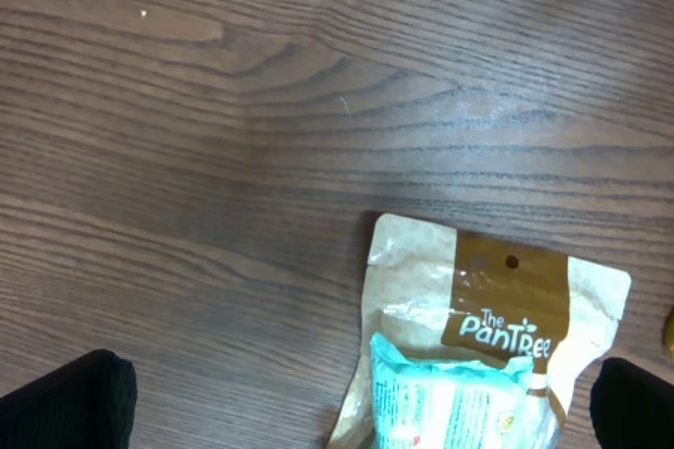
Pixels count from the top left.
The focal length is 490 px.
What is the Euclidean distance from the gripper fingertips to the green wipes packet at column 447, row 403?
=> The gap is 153 millimetres.
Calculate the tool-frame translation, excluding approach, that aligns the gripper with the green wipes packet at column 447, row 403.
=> You'd move 43 millimetres right and 112 millimetres down.
